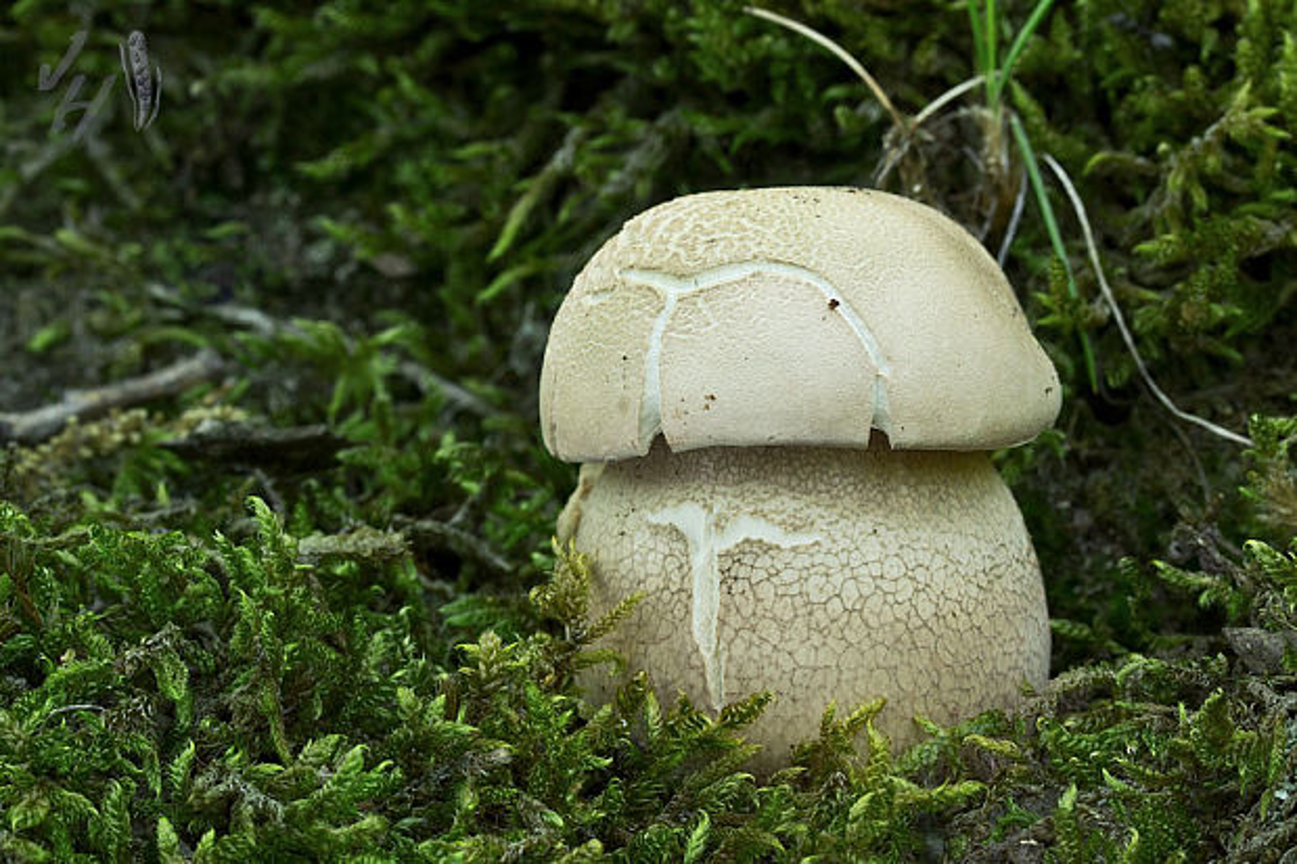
Measure the width of the mushroom at pixel (804, 457) from the image. (Unit: centimetres) Round it. Answer: around 7 cm
How far does the camera sit from the mushroom at pixel (804, 457) in centimetres? Round it. Answer: around 22 cm
What's your best estimate of how long the mushroom cap at pixel (791, 333) is in centimetres? Round it. Answer: around 6 cm
Is the mushroom cap at pixel (791, 333) nearer the camera than the grass blade at pixel (1053, 237), or is it the reverse? Answer: the mushroom cap
